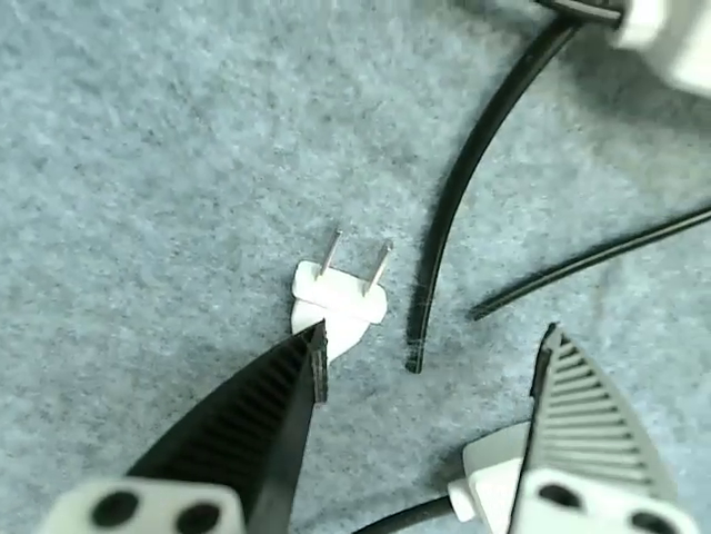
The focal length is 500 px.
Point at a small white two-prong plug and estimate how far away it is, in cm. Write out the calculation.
Pixel: (339, 302)
Edges: (295, 303), (387, 306)
Apparent size = √((387 − 295)² + (306 − 303)²) = 92 px
Real size ≈ 2.4 cm
Depth = focal length × real size ÷ apparent size = 500 × 2.4 ÷ 92 = 13.0 cm
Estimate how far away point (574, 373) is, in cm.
10.5
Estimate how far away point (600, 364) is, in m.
0.143
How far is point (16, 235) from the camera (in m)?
0.127
